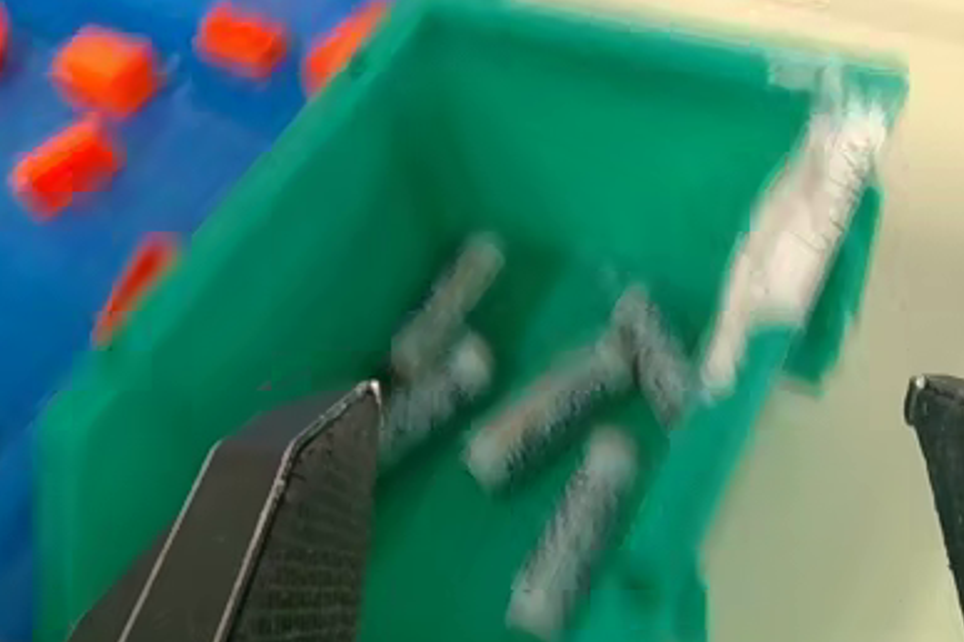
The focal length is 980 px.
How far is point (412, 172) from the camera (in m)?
0.255
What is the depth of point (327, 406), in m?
0.088
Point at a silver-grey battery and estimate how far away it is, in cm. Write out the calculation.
Location: (551, 586)
Edges: (528, 631), (627, 439)
Size in pixels = √((627 − 528)² + (631 − 439)²) = 216 px
True size ≈ 4.9 cm
Distance = focal length × true size / size in pixels = 980 × 4.9 / 216 = 22.2 cm
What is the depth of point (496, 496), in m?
0.233
